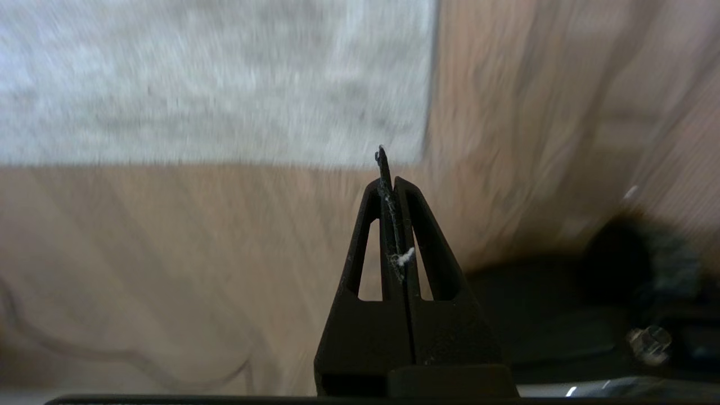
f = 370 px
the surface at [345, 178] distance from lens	512mm
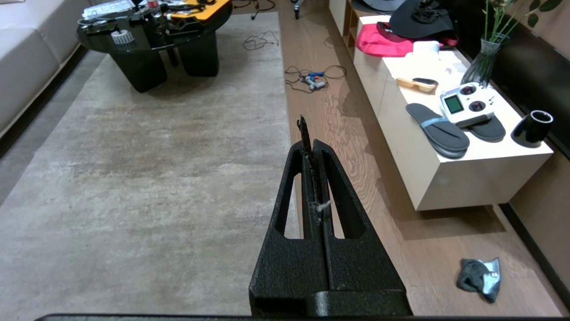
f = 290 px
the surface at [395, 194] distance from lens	1317mm
